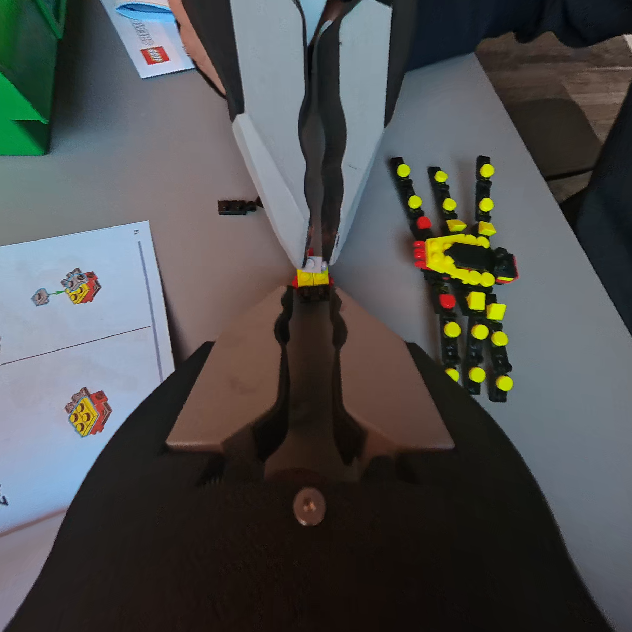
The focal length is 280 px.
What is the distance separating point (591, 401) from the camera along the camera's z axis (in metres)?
0.172

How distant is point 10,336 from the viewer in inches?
5.06

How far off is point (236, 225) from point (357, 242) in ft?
0.249

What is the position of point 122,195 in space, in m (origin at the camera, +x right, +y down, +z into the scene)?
(-0.113, -0.071, 0.159)

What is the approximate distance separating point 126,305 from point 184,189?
7.8 cm

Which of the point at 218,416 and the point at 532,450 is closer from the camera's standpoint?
the point at 218,416

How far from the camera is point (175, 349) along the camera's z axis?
0.466 feet

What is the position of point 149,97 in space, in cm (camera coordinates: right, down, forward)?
(-11.1, -14.5, 17.9)

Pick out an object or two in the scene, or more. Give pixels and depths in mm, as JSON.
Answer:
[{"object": "open instruction booklet", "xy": [73, 323], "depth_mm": 135}, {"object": "green bin", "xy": [13, 74], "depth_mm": 116}]

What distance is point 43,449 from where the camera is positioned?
11.5cm

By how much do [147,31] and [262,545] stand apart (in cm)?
30.0

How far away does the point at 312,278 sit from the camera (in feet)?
0.469

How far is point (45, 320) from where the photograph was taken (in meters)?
0.133

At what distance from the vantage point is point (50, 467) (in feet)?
0.375

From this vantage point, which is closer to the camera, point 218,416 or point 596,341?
point 218,416

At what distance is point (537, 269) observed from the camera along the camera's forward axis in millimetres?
192

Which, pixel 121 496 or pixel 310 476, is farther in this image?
pixel 310 476

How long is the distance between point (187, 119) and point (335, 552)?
0.765 ft
